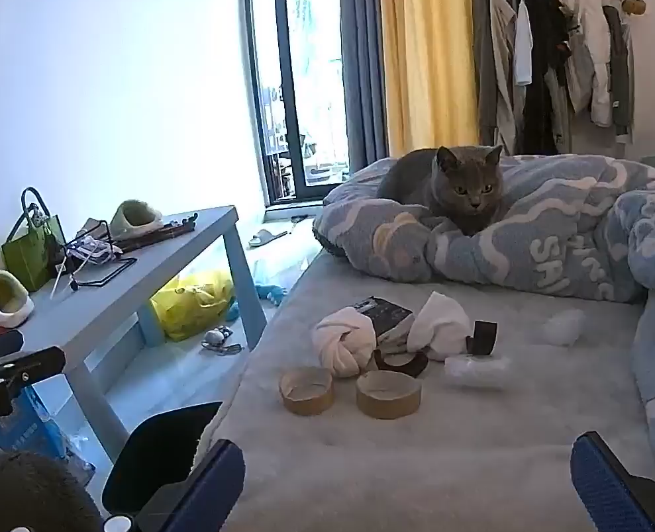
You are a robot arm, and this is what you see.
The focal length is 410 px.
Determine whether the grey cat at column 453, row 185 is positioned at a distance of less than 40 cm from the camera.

no

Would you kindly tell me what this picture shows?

The picture shows a bedroom where a grey cat rests on a bunched-up duvet on a bed, with assorted small items in front of it and a pale blue table to the left.

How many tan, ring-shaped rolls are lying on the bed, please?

Two rolls

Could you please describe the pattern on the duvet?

The duvet is blue-grey with pale wavy lines and some light lettering.

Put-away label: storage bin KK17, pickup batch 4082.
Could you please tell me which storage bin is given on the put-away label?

The storage bin on the label is KK17.

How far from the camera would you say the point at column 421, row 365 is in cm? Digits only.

37

